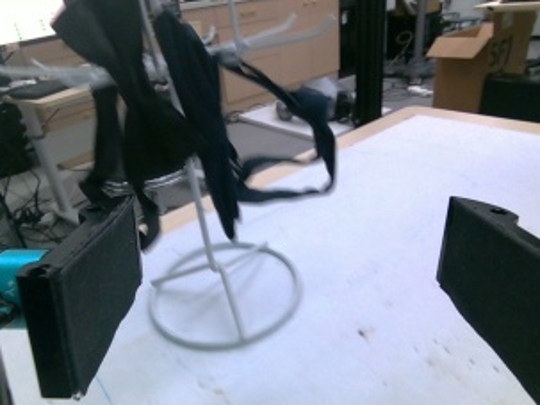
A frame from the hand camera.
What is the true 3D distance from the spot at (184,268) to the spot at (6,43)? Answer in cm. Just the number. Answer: 145.9
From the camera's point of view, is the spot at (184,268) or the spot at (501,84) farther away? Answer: spot at (501,84)
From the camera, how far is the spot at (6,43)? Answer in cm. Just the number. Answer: 134.5
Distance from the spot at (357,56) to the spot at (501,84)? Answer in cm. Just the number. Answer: 104.7
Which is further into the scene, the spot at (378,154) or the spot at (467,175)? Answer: spot at (378,154)
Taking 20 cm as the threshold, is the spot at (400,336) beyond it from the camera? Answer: Yes
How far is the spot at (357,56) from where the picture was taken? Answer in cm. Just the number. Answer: 153.1
